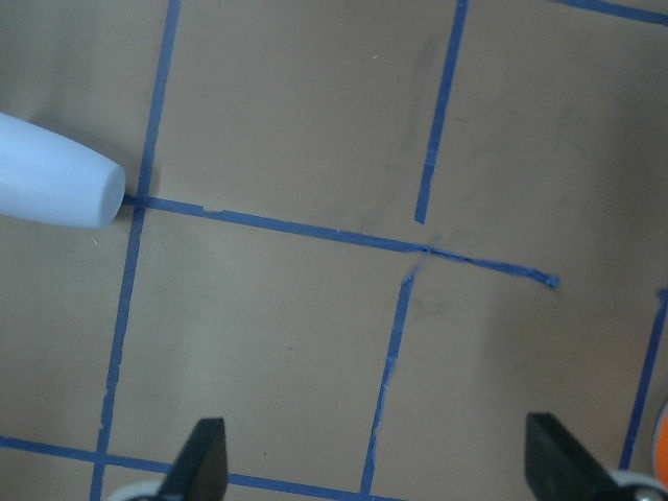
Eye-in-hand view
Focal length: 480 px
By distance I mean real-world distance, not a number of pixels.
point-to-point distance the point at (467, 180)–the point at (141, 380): 13.6 inches
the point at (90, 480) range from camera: 17.7 inches
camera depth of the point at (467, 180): 16.9 inches
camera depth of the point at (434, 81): 16.6 inches
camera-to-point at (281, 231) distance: 16.9 inches
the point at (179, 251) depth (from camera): 16.9 inches
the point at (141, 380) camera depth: 17.3 inches
